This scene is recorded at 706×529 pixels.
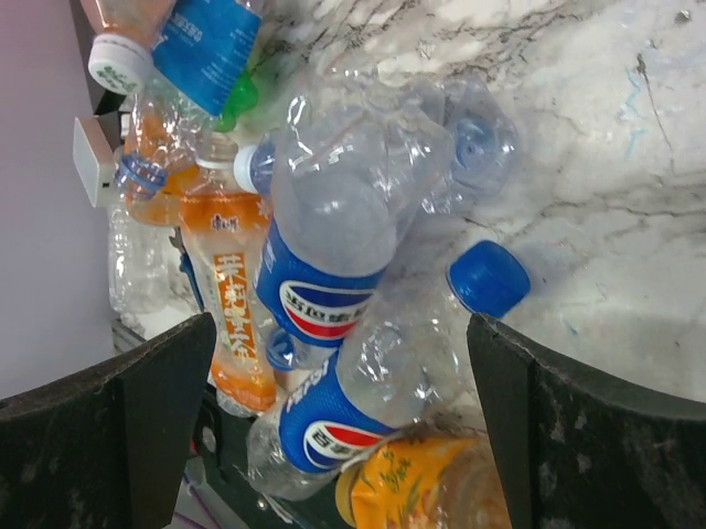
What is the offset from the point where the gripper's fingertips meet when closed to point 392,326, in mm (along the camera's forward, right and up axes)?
(46, 22, -7)

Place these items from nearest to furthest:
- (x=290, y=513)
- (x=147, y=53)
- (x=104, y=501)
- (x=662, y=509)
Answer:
(x=662, y=509) < (x=104, y=501) < (x=147, y=53) < (x=290, y=513)

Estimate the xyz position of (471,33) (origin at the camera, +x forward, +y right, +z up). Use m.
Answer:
(0.196, 0.053, 0.107)

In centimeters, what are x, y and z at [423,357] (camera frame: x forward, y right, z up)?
(20.0, 3.1, -4.2)

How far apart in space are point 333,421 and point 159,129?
0.715ft

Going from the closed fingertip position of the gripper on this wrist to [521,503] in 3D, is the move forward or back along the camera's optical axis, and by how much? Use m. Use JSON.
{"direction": "back", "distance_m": 0.047}

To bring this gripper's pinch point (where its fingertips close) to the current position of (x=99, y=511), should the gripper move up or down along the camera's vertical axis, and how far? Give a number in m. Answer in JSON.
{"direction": "down", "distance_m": 0.029}

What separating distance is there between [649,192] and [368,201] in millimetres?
102

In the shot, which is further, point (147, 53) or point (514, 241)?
point (147, 53)

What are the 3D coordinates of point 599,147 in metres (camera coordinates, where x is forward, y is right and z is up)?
(0.165, 0.094, 0.047)

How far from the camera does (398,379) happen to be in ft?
0.648

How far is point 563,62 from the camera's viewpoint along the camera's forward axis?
170 mm

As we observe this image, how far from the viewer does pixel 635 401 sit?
7.1 centimetres

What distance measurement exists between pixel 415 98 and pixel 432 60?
0.079 m

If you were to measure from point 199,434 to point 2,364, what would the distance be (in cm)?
37.7

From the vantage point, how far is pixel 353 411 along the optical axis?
20.9cm

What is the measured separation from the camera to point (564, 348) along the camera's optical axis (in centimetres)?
18.2

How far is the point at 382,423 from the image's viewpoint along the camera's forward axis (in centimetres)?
20.9

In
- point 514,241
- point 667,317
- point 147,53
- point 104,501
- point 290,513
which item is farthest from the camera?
point 290,513

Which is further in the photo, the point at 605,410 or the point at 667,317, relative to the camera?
the point at 667,317

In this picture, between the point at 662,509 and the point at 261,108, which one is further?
the point at 261,108

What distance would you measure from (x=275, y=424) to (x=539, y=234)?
0.193 metres

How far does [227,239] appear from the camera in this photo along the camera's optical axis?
30.7 cm

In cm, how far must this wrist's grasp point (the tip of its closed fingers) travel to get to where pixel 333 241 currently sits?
3.4

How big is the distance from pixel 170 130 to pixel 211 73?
5.4 cm

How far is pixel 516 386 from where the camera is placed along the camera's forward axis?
0.104 metres

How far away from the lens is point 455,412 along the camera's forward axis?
23.5 cm
